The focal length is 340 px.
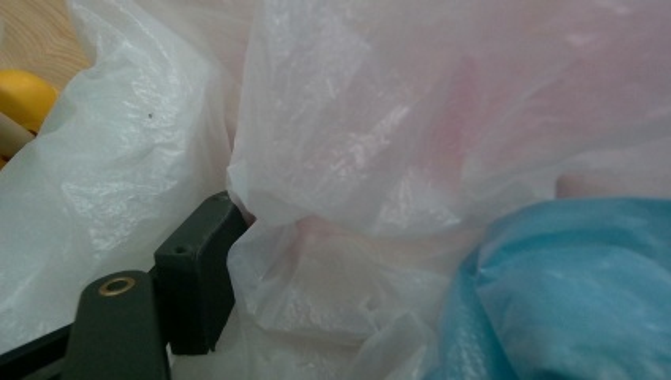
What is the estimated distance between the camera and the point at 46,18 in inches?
8.86

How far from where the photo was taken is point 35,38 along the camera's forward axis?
0.216 metres

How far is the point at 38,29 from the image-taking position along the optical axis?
220mm

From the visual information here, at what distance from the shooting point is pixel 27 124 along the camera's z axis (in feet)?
0.569

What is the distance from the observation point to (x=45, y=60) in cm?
20.5

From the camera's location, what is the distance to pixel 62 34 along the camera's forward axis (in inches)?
8.47

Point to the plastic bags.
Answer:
[356, 159]

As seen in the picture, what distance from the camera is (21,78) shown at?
0.570 feet
